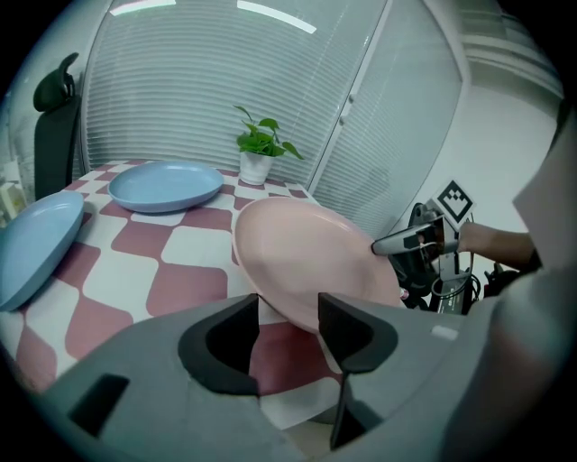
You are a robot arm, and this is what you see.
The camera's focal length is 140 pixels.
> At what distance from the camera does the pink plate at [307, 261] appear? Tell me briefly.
It's roughly 17.2 centimeters from the lens.
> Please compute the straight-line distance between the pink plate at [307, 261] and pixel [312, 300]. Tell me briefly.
They're about 5.2 centimeters apart.
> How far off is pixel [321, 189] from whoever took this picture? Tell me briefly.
About 66.0 centimeters.
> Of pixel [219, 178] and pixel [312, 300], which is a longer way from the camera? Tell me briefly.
pixel [219, 178]
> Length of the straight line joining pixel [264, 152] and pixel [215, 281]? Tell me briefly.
The distance is about 34.9 centimeters.
